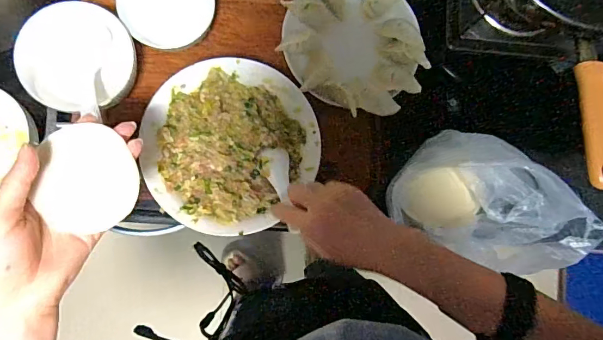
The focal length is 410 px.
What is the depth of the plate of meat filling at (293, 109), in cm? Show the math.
Edge pixels: (138, 137), (320, 137)
Actual size ≈ 21.5 cm
Size in the image = 320 − 138 = 182 px
Depth = focal length × actual size ÷ size in the image = 410 × 21.5 ÷ 182 = 48.4 cm
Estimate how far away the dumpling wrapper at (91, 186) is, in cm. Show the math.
Edge pixels: (85, 122), (85, 235)
Actual size ≈ 9.0 cm
Size in the image = 235 − 122 = 113 px
Depth = focal length × actual size ÷ size in the image = 410 × 9.0 ÷ 113 = 32.7 cm
